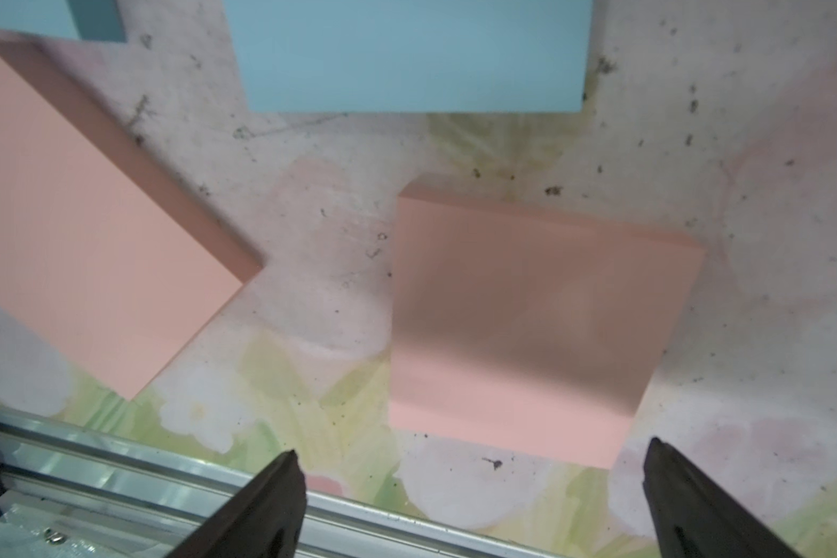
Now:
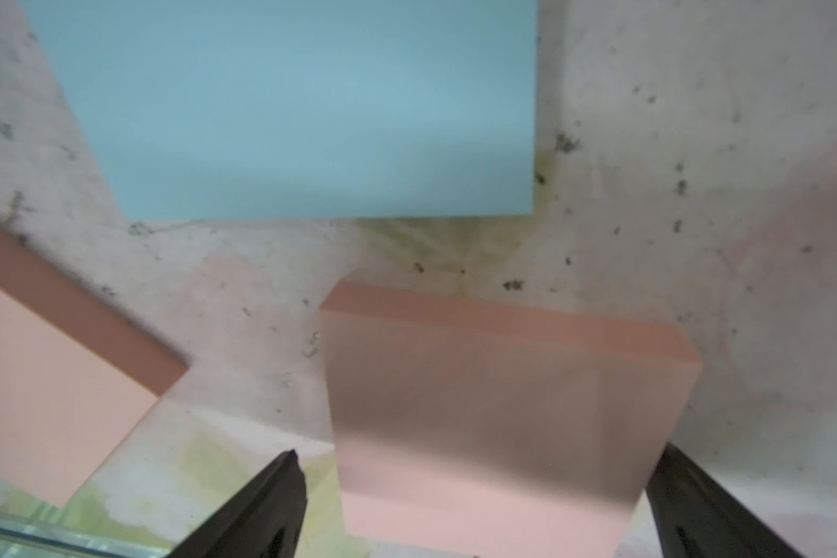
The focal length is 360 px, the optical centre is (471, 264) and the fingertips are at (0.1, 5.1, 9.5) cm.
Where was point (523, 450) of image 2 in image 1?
[551, 340]
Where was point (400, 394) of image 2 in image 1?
[454, 282]
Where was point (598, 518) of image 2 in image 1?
[605, 417]
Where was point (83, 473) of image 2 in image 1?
[149, 371]
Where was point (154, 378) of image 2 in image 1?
[239, 268]
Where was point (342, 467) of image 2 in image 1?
[393, 362]
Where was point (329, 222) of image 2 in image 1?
[406, 127]
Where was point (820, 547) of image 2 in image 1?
[798, 452]
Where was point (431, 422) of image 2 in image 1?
[477, 311]
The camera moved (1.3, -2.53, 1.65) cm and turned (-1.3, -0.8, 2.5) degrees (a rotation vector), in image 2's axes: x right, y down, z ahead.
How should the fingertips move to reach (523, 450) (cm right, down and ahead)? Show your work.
Match in image 1: (551, 340)
Lens distortion: small
Corrected for the turn = (551, 340) rotated by (1.3, 0.8, -2.5) degrees = (559, 328)
Parallax in y = 328 − 450 = -122 px
Pixels from centre = 328 − 264 = 64 px
Depth = (focal length × move down − pixels from centre × move ahead) / parallax = (360 × (-2.53) − 64 × 1.65) / (-122) = (-910.8 − 105.6) / (-122) = -1016.4 / (-122) = 8.3 cm
Right of the camera ≈ 1.2 cm
Down from the camera ≈ 4.0 cm
Offset = (right, down, depth) − fingertips = (1.2, 4.0, 8.3) − (0.1, 5.1, 9.5) = (1.1, -1.1, -1.2) cm
Between the fingers? maybe
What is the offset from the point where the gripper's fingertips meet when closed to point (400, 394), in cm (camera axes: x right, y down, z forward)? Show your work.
Match in image 1: (454, 282)
Lens distortion: small
Corrected for the turn = (454, 282) rotated by (1.3, 0.8, -2.5) degrees = (460, 274)
Parallax in y = 274 − 394 = -120 px
Pixels from centre = 274 − 264 = 10 px
Depth = (focal length × move down − pixels from centre × move ahead) / parallax = (360 × (-2.53) − 10 × 1.65) / (-120) = (-910.8 − 16.5) / (-120) = -927.3 / (-120) = 7.7 cm
Right of the camera ≈ -1.5 cm
Down from the camera ≈ 2.6 cm
Offset = (right, down, depth) − fingertips = (-1.5, 2.6, 7.7) − (0.1, 5.1, 9.5) = (-1.6, -2.5, -1.8) cm
Between the fingers? no
